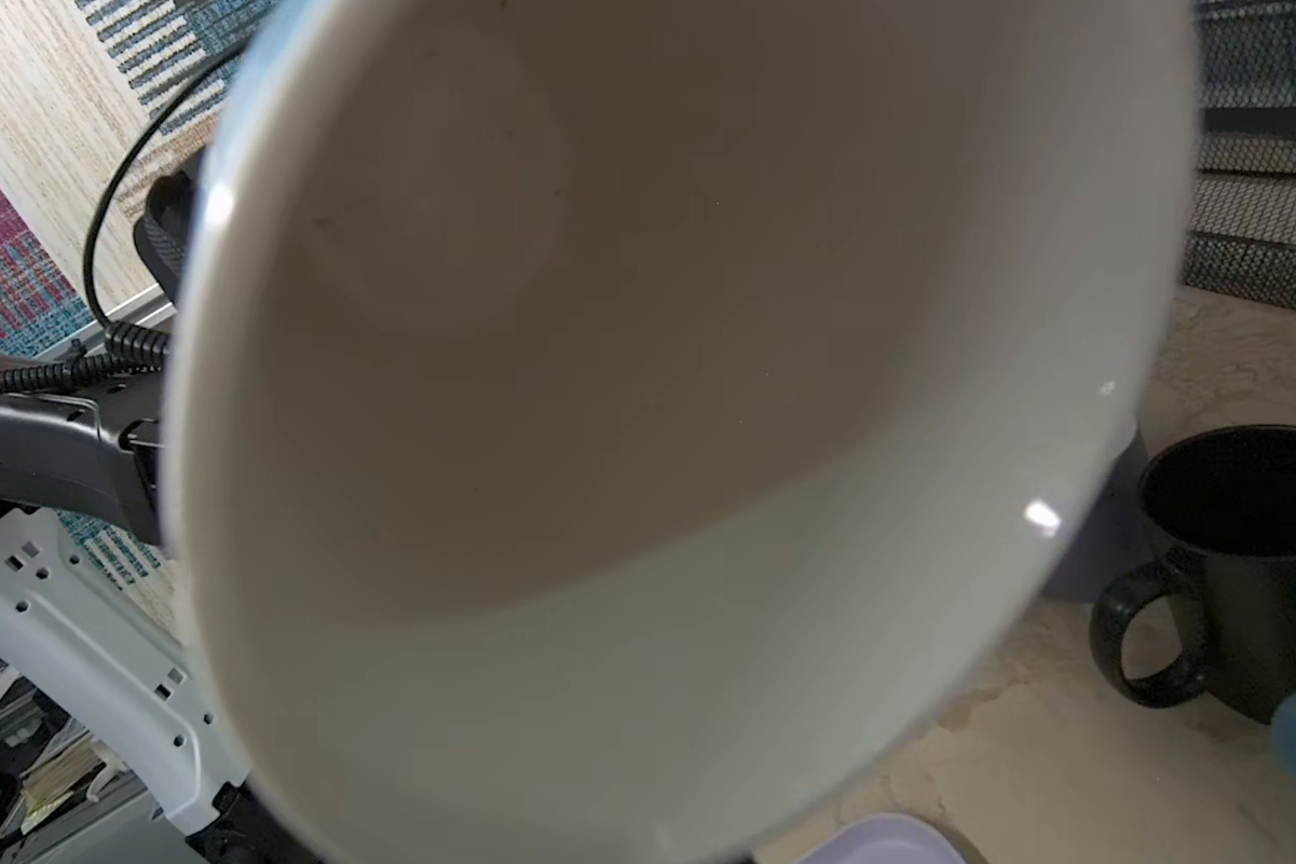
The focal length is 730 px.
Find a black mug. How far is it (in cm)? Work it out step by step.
Pixel: (1265, 566)
Opposite edges: (1219, 702), (1271, 425)
Size in pixels = √((1271 - 1219)² + (702 - 425)²) = 282 px
Physical size ≈ 12.0 cm
Depth = focal length · physical size / size in pixels = 730 · 12.0 / 282 = 31.1 cm
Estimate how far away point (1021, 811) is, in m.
0.34
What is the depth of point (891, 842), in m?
0.36
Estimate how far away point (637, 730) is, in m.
0.07
